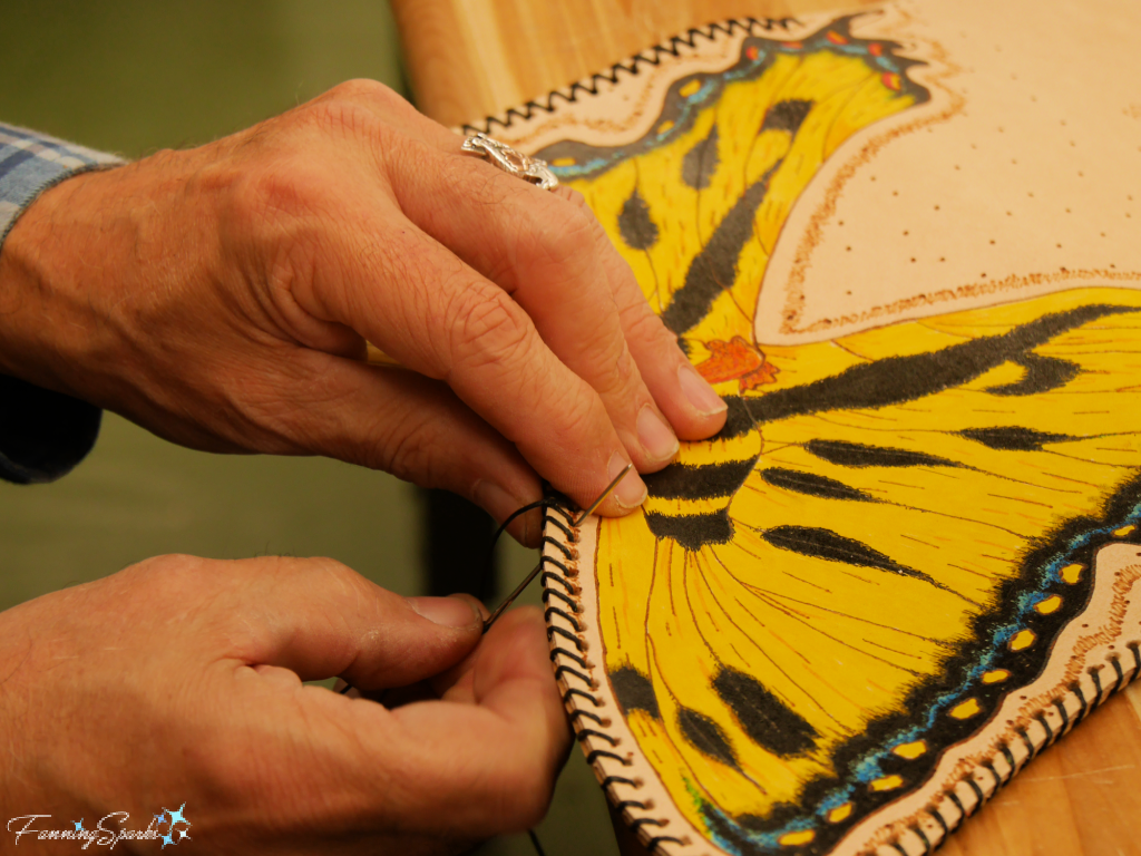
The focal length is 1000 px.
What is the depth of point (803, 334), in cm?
23.4
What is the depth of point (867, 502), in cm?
19.8
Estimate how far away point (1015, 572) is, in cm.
18.4
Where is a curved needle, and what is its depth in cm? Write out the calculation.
Position in the image: (539, 564)
Endpoints: (484, 631), (631, 464)
Apparent size = √((631 − 484)² + (631 − 464)²) = 222 px
Physical size ≈ 4.3 cm
Distance from the camera = focal length × physical size ÷ apparent size = 1000 × 4.3 ÷ 222 = 19.4 cm
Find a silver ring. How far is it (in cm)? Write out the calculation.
Position in the image: (512, 161)
Endpoints: (465, 137), (558, 184)
Apparent size = √((558 − 465)² + (184 − 137)²) = 104 px
Physical size ≈ 2.3 cm
Distance from the camera = focal length × physical size ÷ apparent size = 1000 × 2.3 ÷ 104 = 22.1 cm
